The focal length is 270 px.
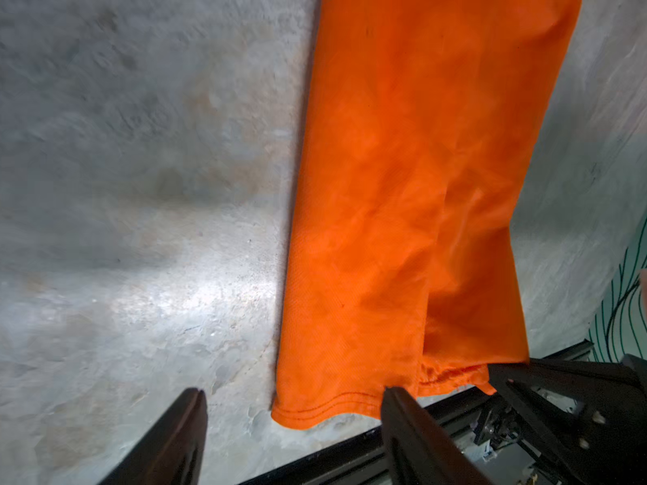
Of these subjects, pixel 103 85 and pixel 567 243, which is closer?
pixel 103 85

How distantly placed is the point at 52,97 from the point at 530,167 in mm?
352

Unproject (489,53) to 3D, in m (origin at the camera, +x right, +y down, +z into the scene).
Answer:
(0.108, -0.117, 0.195)

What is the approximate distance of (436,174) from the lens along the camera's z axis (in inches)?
7.32

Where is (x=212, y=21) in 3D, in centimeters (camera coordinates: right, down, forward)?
(-4.8, -8.8, 11.3)

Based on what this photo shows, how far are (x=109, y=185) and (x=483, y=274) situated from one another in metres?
0.27

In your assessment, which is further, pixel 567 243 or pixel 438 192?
pixel 567 243

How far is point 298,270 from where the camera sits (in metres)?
0.16

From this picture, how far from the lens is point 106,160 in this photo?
0.10 meters

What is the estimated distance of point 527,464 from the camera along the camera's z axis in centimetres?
44.9

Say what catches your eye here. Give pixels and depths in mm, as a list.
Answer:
- hem [331,409]: 205 mm

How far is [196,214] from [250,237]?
31 mm

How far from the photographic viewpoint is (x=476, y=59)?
18.2 centimetres

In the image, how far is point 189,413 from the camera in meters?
0.08

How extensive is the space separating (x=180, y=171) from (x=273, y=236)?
2.29 inches

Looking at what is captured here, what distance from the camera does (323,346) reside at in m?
0.19

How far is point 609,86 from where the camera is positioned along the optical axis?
323 mm

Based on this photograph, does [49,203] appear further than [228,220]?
No
